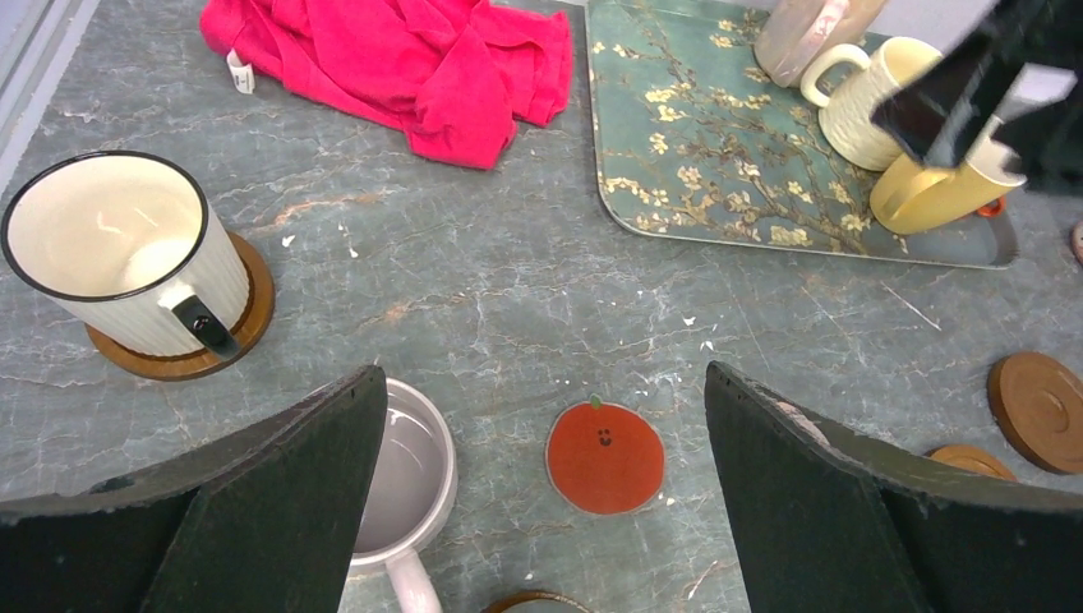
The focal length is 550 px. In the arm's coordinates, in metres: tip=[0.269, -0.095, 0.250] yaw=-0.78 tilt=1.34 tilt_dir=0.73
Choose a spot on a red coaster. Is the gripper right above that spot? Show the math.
Red coaster: at (603, 450)
Where the gripper would land: (465, 494)
Offset right in the image ≈ 0.094 m
Offset up in the image ≈ 0.031 m
Image right, in the arm's axes = (cos(yaw), sin(yaw)) = (cos(-0.78), sin(-0.78)) = (0.711, -0.703)
Image up, in the arm's axes = (-sin(yaw), cos(yaw)) = (0.703, 0.711)
Move = offset right × image right + offset up × image up = 0.094 × (0.711, -0.703) + 0.031 × (0.703, 0.711) = (0.089, -0.044) m
Goal = tip + move = (0.269, -0.095) + (0.089, -0.044) = (0.358, -0.139) m
Distance to move = √(0.089² + (-0.044)²) = 0.099 m
Lined up (within 0.02 m)? 0.099 ≥ 0.02, so no
